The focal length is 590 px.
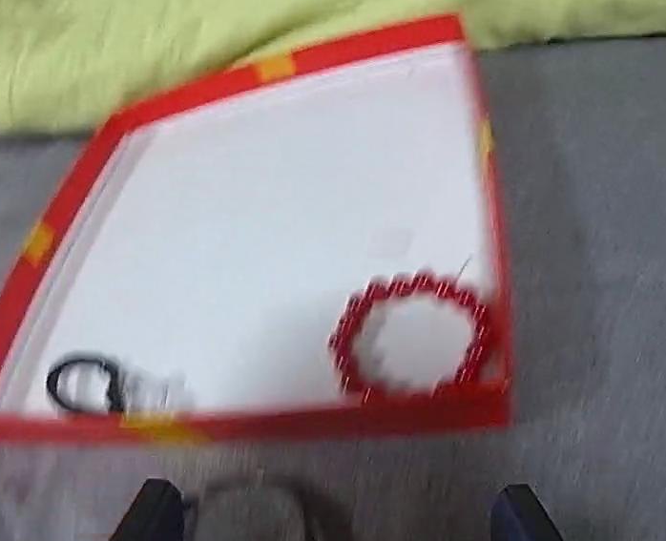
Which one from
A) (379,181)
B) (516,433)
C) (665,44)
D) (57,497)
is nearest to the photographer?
(516,433)

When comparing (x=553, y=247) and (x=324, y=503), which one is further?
(x=553, y=247)

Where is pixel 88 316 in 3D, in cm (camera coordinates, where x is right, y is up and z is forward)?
(-13.1, -2.2, 29.5)

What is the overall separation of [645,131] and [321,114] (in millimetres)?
188

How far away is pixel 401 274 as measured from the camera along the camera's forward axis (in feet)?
0.80

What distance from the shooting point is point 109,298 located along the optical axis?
29.9cm

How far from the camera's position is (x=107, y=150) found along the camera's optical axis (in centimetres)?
40.8

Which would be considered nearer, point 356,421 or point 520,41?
point 356,421

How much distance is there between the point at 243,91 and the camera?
395 mm

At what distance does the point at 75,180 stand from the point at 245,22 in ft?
0.53

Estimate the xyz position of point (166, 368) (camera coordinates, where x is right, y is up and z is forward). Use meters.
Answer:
(-0.074, -0.043, 0.250)

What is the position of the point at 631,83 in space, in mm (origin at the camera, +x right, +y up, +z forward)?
(171, 113, 298)

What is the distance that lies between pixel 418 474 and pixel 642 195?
6.37 inches

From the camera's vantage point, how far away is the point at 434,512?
17.5cm

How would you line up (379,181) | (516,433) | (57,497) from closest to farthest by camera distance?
(516,433) < (57,497) < (379,181)

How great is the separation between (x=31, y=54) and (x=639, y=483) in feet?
1.64

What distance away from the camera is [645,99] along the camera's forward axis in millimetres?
284

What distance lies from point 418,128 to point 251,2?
0.559 feet

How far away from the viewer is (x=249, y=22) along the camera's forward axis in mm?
386

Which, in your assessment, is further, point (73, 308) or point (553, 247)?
point (73, 308)

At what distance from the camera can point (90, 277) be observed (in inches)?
12.63

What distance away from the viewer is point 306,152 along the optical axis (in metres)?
0.33

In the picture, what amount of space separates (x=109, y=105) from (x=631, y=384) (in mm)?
405
